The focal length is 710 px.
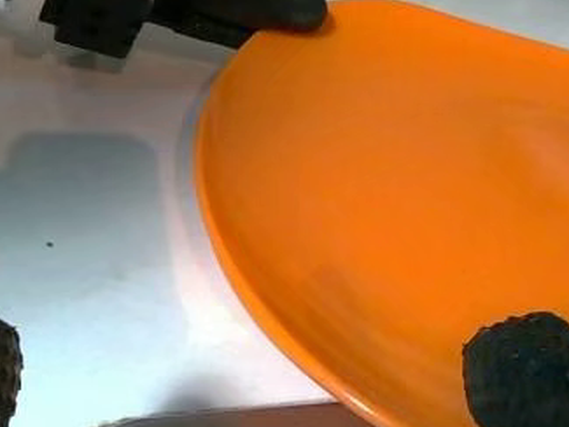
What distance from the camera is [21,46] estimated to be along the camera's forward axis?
0.295 metres

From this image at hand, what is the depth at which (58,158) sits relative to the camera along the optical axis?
0.235 meters

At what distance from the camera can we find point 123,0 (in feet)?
0.783

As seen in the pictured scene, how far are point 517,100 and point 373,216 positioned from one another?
110 mm

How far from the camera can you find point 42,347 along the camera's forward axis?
169mm

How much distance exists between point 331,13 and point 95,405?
200 millimetres

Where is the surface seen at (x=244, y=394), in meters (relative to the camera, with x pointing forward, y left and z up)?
(0.164, 0.010, -0.043)

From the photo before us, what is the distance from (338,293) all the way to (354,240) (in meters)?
0.022

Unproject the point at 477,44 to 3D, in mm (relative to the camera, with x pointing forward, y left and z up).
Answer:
(303, -78, 68)

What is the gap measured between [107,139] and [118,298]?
0.265 feet

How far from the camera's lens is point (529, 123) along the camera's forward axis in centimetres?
27.2

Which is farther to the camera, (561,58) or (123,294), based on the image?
(561,58)

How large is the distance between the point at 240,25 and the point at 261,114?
0.058 metres

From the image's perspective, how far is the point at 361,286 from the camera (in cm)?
18.3

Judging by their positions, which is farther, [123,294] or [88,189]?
[88,189]

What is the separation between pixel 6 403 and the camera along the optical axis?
3.46 inches

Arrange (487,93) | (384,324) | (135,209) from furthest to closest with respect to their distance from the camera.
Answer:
(487,93) → (135,209) → (384,324)

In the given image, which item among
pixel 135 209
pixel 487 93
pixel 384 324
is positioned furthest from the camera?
pixel 487 93

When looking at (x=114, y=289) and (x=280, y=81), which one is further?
(x=280, y=81)

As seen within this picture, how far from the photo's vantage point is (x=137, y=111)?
0.263 metres

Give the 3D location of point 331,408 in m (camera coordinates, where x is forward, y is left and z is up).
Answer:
(0.158, -0.011, -0.045)

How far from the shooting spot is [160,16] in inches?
10.42

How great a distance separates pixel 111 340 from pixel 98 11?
0.122 meters
